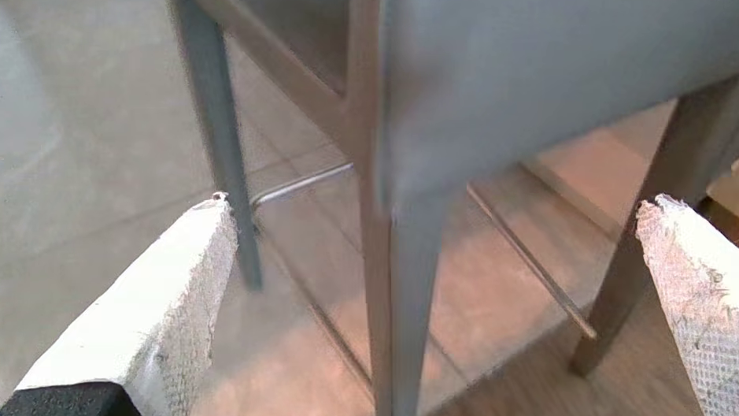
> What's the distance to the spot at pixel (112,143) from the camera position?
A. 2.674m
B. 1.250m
B.
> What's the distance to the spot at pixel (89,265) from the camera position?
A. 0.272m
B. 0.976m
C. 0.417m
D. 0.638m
B.
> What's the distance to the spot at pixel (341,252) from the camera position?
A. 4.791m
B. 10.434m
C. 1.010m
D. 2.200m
C.
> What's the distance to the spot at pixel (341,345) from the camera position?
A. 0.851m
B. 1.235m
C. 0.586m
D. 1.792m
A.
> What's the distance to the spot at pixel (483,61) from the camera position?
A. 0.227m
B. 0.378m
A.
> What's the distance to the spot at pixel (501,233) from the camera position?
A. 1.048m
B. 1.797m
A.
